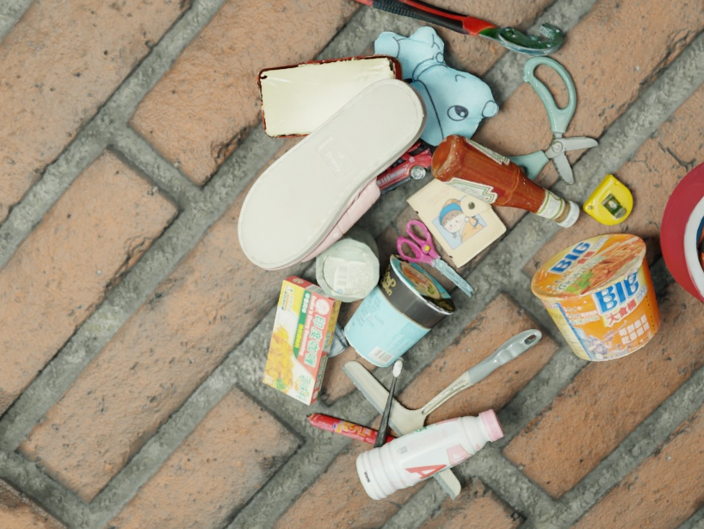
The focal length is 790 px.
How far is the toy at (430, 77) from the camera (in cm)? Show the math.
Endpoints: (411, 34), (469, 138)
True size ≈ 14.7 cm
Size in the image = √((469 - 411)² + (138 - 34)²) = 119 px
Distance from the camera = focal length · true size / size in the image = 790 · 14.7 / 119 = 97.6 cm
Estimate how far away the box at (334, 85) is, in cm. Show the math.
Endpoints: (260, 102), (401, 79)
True size ≈ 17.0 cm
Size in the image = √((401 - 260)² + (102 - 79)²) = 143 px
Distance from the camera = focal length · true size / size in the image = 790 · 17.0 / 143 = 93.9 cm
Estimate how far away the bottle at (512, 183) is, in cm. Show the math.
Endpoints: (434, 150), (578, 219)
True size ≈ 20.0 cm
Size in the image = √((578 - 434)² + (219 - 150)²) = 160 px
Distance from the camera = focal length · true size / size in the image = 790 · 20.0 / 160 = 98.8 cm
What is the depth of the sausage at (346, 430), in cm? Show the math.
Endpoints: (307, 417), (376, 437)
True size ≈ 10.1 cm
Size in the image = √((376 - 307)² + (437 - 417)²) = 72 px
Distance from the camera = focal length · true size / size in the image = 790 · 10.1 / 72 = 110.8 cm
